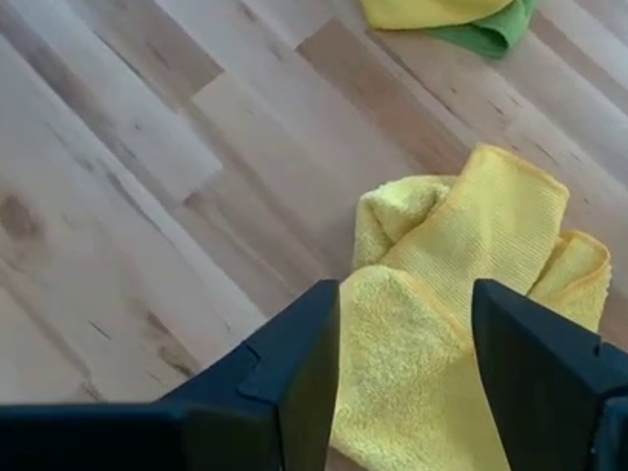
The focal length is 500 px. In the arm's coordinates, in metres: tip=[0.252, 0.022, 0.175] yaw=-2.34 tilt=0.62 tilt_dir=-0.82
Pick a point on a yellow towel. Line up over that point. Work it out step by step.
Yellow towel: pixel (457, 291)
Going straight down, the gripper lands at: (375, 328)
Gap right in the image: about 0.047 m
Gap up in the image: about 0.020 m
Image right, in the arm's axes = (cos(yaw), sin(yaw)) = (cos(-2.34), sin(-2.34)) = (-0.696, -0.718)
Image up, in the arm's axes = (-sin(yaw), cos(yaw)) = (0.718, -0.696)
Move = gap right * image right + gap up * image up = 0.047 * (-0.696, -0.718) + 0.020 * (0.718, -0.696) = (-0.018, -0.048) m
New position = tip + move = (0.252, 0.022) + (-0.018, -0.048) = (0.234, -0.026) m
Distance to move = sqrt((-0.018)^2 + (-0.048)^2) = 0.051 m
Lined up to begin with (within 0.02 m)? 0.051 >= 0.02, so no
